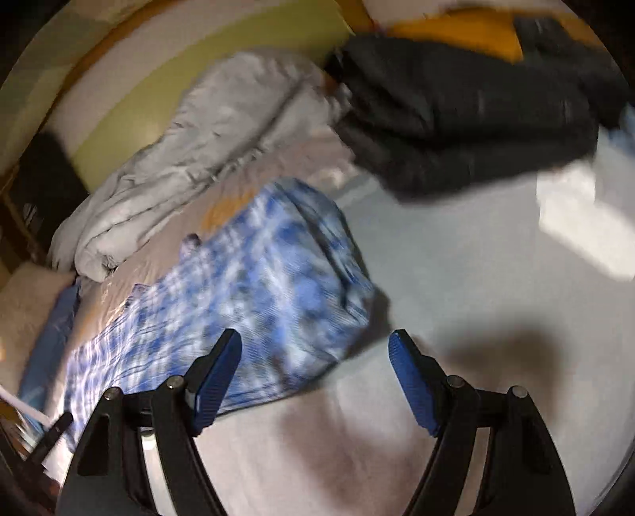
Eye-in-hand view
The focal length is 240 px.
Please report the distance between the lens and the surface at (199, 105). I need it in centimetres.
52.5

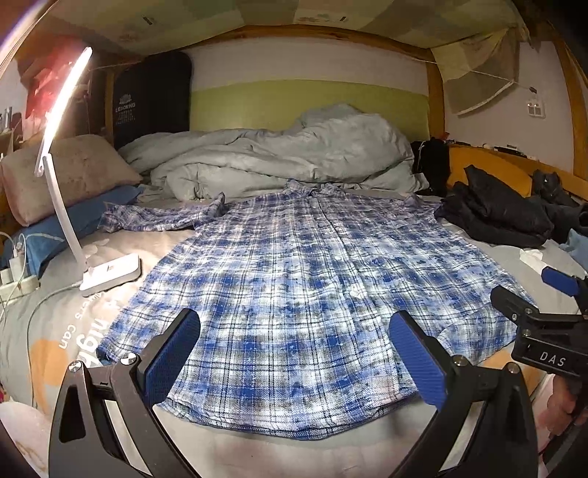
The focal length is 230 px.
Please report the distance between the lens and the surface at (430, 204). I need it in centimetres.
62.4

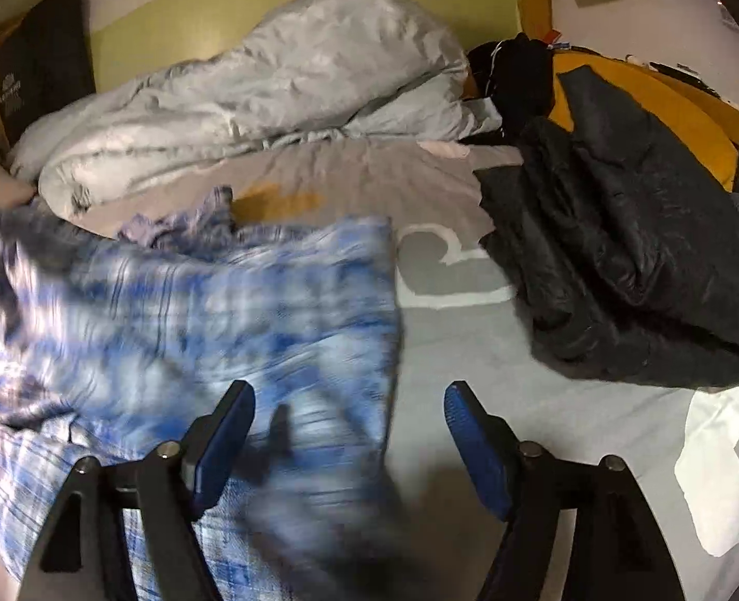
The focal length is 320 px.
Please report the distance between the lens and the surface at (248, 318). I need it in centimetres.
19.4

